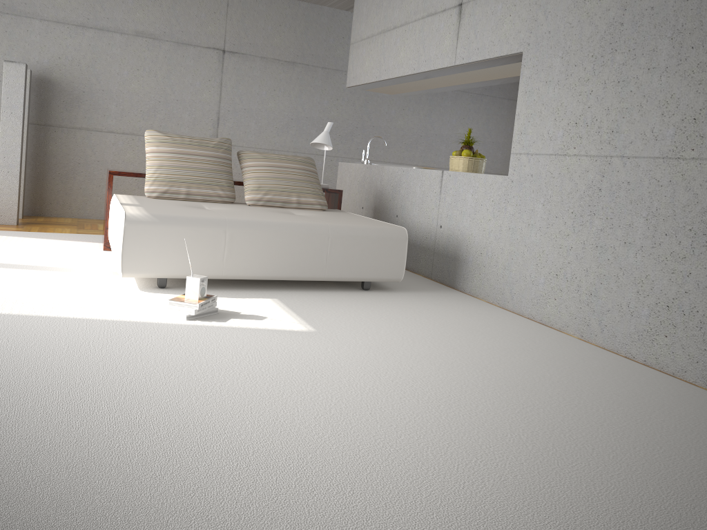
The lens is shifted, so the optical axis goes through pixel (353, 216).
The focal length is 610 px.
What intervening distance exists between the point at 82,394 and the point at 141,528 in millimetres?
927

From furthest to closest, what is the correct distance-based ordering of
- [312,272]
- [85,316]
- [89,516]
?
[312,272]
[85,316]
[89,516]

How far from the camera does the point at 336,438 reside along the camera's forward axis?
7.07 ft

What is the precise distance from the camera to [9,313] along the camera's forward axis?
3.25 m

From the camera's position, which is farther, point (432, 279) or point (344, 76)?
point (344, 76)

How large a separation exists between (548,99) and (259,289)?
98.3 inches

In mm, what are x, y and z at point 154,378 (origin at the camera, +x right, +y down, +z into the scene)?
(-830, 676, 2542)

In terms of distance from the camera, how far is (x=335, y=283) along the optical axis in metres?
4.98

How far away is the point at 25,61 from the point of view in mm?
7107

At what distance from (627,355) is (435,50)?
338 cm

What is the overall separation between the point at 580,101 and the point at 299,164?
2755 millimetres

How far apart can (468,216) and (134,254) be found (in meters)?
2.70

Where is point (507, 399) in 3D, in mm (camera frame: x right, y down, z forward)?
(685, 816, 2708)

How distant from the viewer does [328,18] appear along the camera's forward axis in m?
8.52

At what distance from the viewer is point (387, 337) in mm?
3523

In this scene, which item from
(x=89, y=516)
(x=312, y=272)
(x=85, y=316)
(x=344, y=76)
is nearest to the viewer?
(x=89, y=516)

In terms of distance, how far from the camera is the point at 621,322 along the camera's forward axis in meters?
3.67

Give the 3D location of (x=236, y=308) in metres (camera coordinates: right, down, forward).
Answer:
(-0.74, 0.58, 3.84)

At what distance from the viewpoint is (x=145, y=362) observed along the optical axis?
107 inches

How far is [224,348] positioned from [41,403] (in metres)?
0.96

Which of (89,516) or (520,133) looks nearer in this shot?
(89,516)

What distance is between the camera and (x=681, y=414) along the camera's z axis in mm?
2744

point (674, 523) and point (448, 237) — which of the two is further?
point (448, 237)
